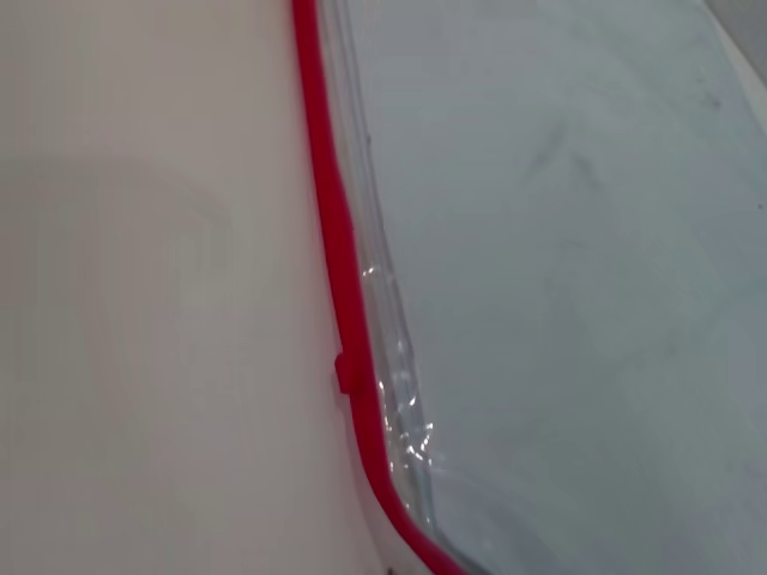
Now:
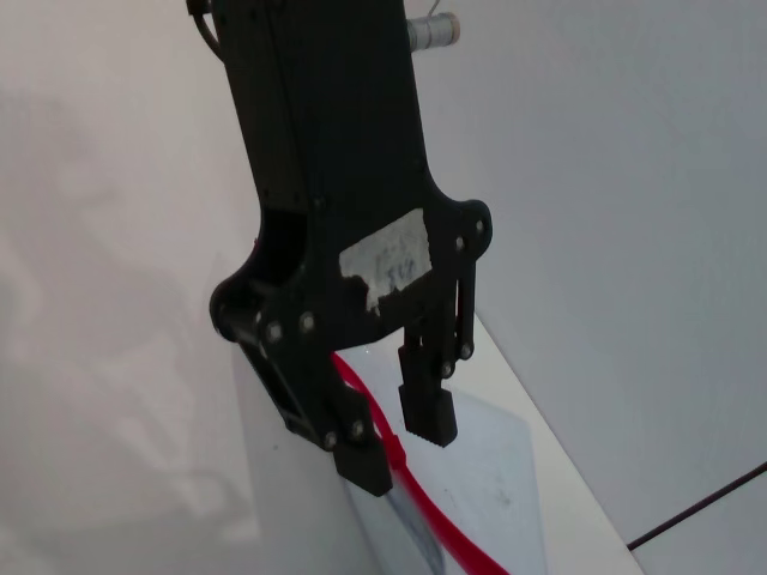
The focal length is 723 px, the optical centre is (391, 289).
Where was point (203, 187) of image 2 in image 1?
out of view
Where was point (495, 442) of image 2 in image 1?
[676, 78]
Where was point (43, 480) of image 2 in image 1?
[60, 46]
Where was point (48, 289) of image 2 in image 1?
out of view
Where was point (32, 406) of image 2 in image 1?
out of view
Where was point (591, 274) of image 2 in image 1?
out of view
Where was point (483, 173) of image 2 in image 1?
out of view
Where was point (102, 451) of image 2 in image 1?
[138, 22]
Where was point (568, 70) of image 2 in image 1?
out of view
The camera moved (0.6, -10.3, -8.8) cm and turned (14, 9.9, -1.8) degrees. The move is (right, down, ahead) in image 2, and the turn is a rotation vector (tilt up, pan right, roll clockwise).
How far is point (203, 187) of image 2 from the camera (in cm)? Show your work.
Same point in image 1: out of view, so can't triangulate
Depth ≈ 47.0 cm
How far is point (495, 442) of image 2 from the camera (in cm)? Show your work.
Same point in image 1: (676, 78)
Lens distortion: small
Corrected for the turn = (676, 78) rotated by (-14, -9.9, 1.8) degrees = (535, 273)
Disparity in y = 273 - 442 = -169 px
Pixels from centre = 273 - 289 = -16 px
Depth = (focal length × move down - pixels from centre × move ahead) / disparity = (723 × (-10.3) - (-16) × (-8.8)) / (-169) = (-7446.9 - 140.8) / (-169) = -7587.7 / (-169) = 44.9 cm
